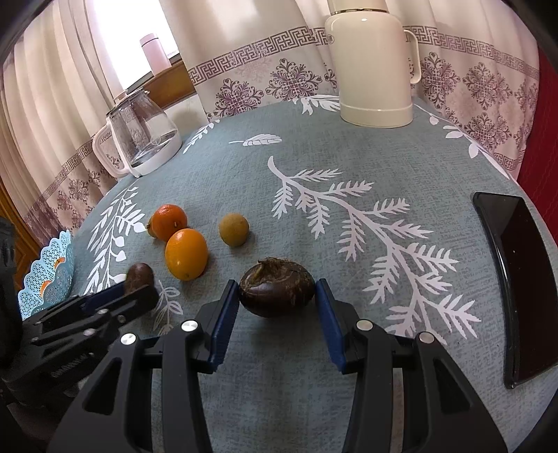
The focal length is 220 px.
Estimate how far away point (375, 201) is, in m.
0.167
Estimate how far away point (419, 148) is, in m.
0.202
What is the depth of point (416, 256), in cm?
12.5
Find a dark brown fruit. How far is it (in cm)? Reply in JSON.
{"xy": [278, 286], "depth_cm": 10.6}
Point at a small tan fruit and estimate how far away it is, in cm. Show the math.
Pixel: (233, 225)
Edges: (234, 213), (234, 246)
Size in the image = 246 − 213 = 33 px
True size ≈ 2.8 cm
Depth = focal length × true size ÷ size in the image = 220 × 2.8 ÷ 33 = 18.7 cm
